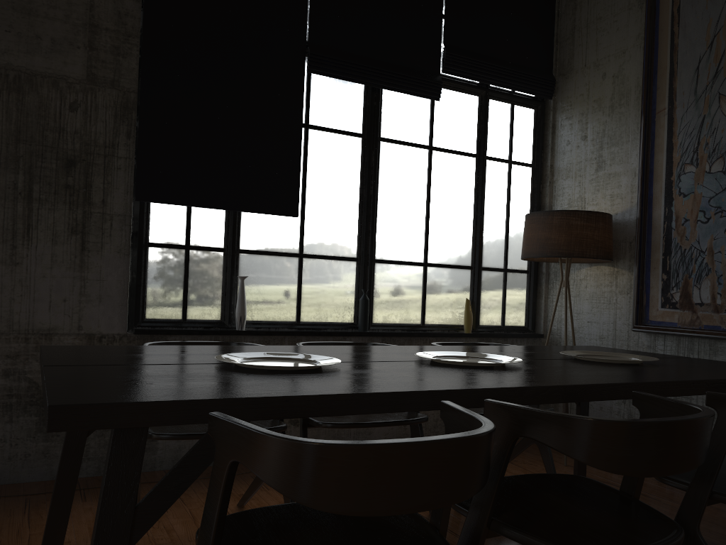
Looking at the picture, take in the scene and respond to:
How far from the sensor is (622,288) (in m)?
5.35

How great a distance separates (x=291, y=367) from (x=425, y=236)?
335 centimetres

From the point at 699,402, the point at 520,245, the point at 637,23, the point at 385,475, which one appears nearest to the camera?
the point at 385,475

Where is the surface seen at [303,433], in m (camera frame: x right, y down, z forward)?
(-0.34, 0.79, 3.54)

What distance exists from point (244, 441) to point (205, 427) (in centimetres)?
181

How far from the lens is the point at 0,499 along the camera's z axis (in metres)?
3.72

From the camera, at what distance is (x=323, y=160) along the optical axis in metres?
5.10

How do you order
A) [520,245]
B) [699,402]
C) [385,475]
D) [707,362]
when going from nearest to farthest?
[385,475] < [707,362] < [699,402] < [520,245]

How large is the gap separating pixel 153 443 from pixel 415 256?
2617 millimetres

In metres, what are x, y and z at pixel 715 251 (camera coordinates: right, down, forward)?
(2.56, -0.30, 4.57)

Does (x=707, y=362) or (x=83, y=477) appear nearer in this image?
(x=707, y=362)

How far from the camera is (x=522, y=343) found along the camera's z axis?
5.99 m

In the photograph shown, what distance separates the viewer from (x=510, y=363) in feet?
10.2

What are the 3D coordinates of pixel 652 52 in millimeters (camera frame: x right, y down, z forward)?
(2379, -1974, 5161)

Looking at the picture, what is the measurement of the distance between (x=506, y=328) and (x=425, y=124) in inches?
80.7

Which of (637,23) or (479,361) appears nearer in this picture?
(479,361)

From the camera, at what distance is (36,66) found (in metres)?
4.04

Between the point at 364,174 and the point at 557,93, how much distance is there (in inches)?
89.4

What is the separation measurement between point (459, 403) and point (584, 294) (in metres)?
3.94

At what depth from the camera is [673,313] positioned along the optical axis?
15.9ft

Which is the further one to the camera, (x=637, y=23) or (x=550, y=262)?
(x=550, y=262)

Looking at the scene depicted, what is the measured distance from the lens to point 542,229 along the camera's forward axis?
5.15 m

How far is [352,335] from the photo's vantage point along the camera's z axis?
16.7 feet
